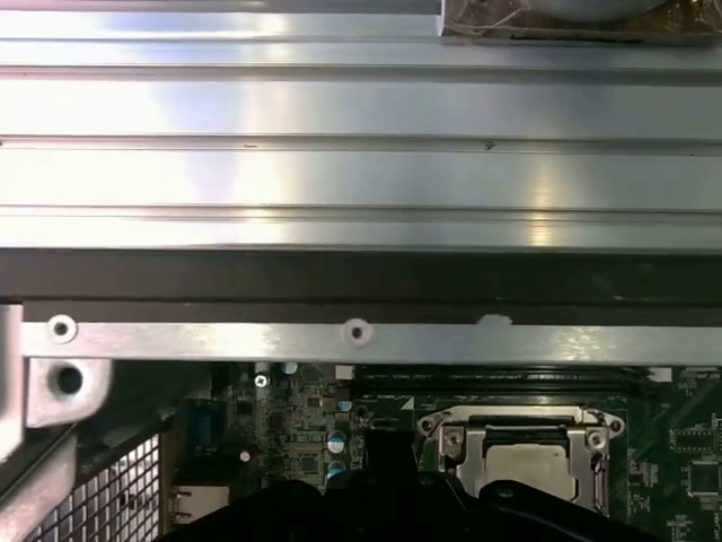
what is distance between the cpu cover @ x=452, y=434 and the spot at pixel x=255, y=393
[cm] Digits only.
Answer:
9.9
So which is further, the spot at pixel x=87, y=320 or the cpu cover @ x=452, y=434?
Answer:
cpu cover @ x=452, y=434
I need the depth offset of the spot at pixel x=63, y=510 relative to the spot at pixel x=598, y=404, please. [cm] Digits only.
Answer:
-9.5
